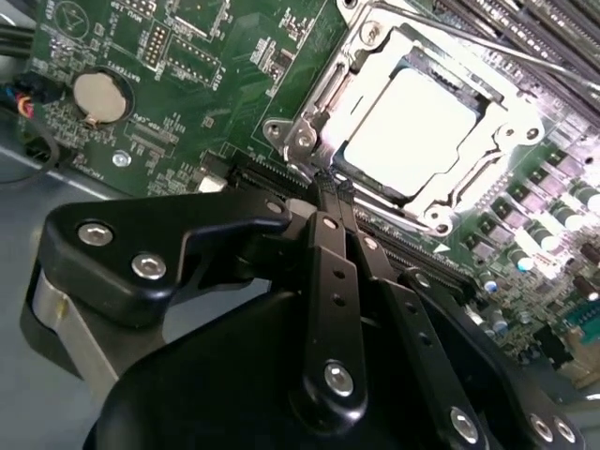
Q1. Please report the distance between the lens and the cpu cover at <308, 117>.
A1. Close to 14.9 centimetres.

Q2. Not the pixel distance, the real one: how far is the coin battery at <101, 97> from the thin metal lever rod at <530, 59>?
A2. About 16.6 centimetres.

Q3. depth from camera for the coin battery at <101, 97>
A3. About 14.6 centimetres.

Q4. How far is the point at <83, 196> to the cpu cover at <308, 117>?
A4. That's roughly 10.5 centimetres.

